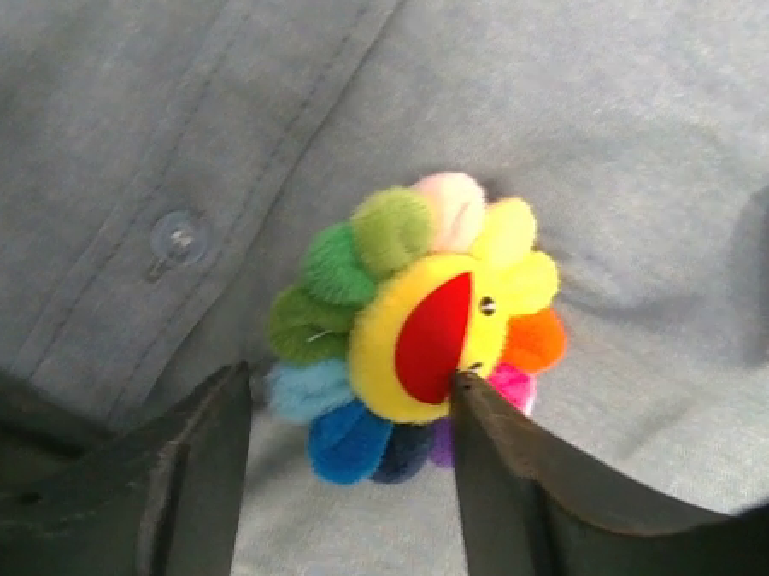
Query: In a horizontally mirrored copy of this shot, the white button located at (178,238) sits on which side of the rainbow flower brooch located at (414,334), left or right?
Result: Right.
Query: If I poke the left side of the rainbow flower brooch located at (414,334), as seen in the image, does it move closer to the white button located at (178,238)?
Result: No.
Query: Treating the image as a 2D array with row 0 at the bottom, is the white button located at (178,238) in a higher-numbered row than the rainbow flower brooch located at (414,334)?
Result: Yes.
